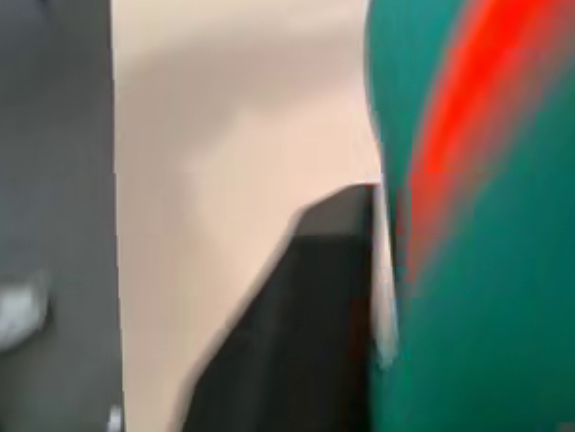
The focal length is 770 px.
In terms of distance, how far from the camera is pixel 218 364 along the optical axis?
0.069 meters

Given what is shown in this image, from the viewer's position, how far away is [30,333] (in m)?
1.040

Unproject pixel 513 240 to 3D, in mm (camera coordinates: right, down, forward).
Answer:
(18, 2, 58)

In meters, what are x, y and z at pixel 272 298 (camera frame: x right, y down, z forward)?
(-0.001, 0.007, 0.072)

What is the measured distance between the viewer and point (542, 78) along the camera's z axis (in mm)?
58

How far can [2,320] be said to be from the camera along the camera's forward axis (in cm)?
103.7

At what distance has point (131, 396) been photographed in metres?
0.311

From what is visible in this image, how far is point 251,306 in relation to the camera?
7.4cm

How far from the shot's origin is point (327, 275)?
72mm

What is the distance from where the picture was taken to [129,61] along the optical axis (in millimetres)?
451

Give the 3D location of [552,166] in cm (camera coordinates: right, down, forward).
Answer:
(2.1, -0.4, 5.7)

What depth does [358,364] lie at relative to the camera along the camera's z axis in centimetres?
6.4
